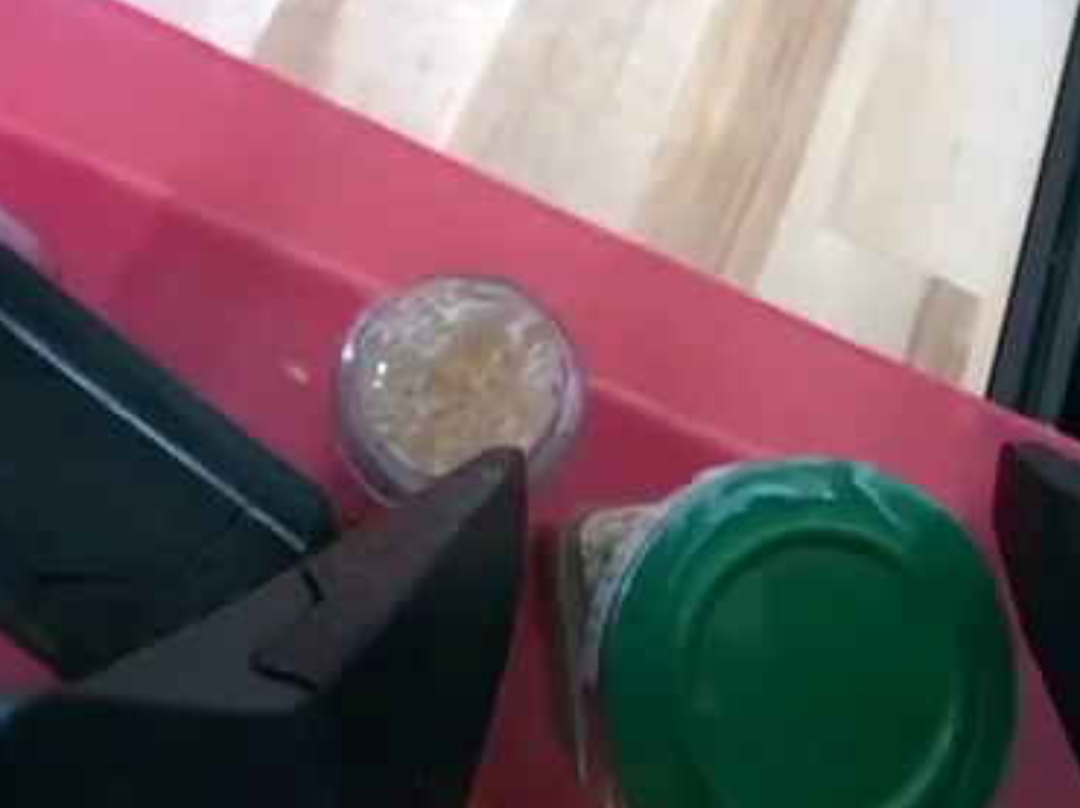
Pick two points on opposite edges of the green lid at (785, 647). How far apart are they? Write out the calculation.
Physical size ≈ 4.0 cm
Edge pixels: (605, 647), (1011, 647)
Size in the image = 1011 − 605 = 406 px
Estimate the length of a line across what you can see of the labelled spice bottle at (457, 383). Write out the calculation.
Physical size ≈ 3.5 cm
Edge pixels: (336, 401), (576, 366)
Size in the image = √((576 − 336)² + (401 − 366)²) = 243 px
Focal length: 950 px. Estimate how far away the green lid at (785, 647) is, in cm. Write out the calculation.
Depth = focal length × physical size ÷ size in the image = 950 × 4.0 ÷ 406 = 9.4 cm
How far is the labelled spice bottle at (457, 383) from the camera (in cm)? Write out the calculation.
Depth = focal length × physical size ÷ size in the image = 950 × 3.5 ÷ 243 = 13.7 cm
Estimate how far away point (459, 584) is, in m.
0.083
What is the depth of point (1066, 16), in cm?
26.4
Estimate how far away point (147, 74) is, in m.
0.195
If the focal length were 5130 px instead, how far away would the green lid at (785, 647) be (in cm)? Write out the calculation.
Depth = focal length × physical size ÷ size in the image = 5130 × 4.0 ÷ 406 = 50.5 cm
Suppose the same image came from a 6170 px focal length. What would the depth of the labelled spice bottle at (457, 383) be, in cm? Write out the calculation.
Depth = focal length × physical size ÷ size in the image = 6170 × 3.5 ÷ 243 = 88.9 cm
